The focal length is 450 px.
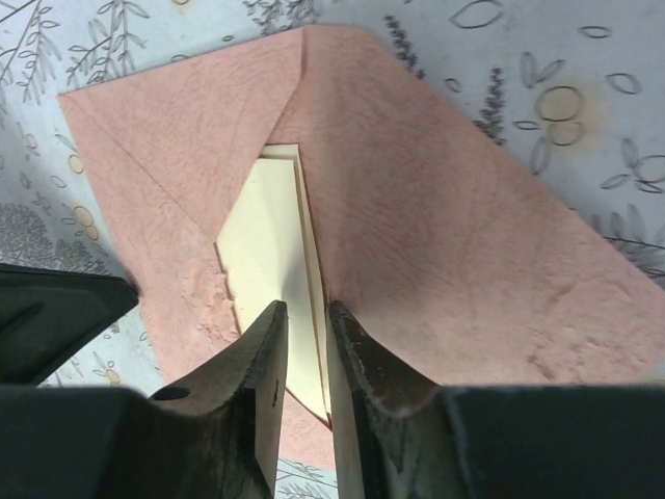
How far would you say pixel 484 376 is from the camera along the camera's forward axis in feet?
0.450

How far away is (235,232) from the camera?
15.3 centimetres

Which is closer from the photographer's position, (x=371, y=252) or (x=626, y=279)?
(x=626, y=279)

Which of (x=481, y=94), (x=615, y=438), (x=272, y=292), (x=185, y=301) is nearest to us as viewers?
(x=615, y=438)

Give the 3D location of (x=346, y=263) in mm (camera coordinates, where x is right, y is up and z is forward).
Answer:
(4, -4, 141)

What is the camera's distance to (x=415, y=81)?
4.40 inches

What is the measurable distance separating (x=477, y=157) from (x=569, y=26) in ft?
0.106

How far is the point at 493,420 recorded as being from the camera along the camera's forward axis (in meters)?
0.032

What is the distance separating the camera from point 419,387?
0.256ft

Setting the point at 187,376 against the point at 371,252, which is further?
the point at 371,252

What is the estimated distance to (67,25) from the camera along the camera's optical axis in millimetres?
149

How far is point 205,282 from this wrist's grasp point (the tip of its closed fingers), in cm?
4.6

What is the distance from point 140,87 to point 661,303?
161 mm

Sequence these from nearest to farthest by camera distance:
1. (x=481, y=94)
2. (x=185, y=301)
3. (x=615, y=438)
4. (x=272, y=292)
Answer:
(x=615, y=438) < (x=481, y=94) < (x=272, y=292) < (x=185, y=301)

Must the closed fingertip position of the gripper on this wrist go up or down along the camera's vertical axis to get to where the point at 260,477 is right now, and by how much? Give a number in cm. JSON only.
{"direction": "down", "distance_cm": 2.2}

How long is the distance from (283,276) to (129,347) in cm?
11.3

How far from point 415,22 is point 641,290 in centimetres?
8.4

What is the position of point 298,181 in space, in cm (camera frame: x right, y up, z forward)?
(-1.0, 2.0, 13.5)

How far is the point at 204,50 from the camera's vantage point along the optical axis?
0.433 ft

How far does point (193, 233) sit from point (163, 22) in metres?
0.069

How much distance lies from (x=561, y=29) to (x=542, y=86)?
11 mm

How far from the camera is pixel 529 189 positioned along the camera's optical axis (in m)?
0.111

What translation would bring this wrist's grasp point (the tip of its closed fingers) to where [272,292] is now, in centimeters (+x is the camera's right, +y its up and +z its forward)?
(-1.2, 0.5, 0.9)

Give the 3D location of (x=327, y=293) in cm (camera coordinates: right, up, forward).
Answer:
(-0.2, -1.5, 14.8)

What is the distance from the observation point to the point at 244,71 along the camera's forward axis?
0.128 m

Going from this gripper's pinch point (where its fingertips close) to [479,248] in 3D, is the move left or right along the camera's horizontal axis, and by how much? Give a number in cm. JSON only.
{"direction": "right", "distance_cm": 4.8}

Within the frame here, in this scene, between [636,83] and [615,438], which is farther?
[636,83]
